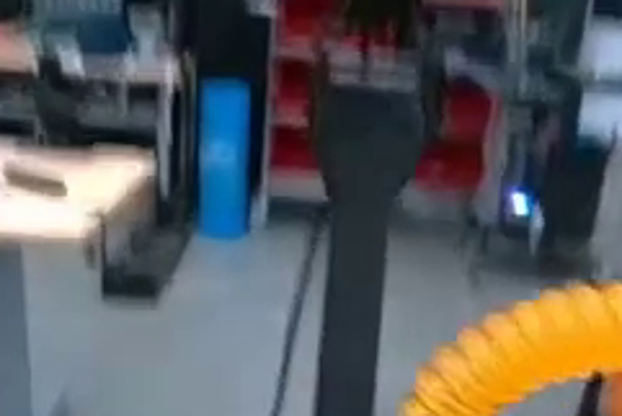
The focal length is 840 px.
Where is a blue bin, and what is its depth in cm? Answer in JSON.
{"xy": [223, 158], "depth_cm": 406.8}
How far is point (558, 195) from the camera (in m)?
3.979
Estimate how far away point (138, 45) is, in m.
4.226
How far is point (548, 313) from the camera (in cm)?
9.8
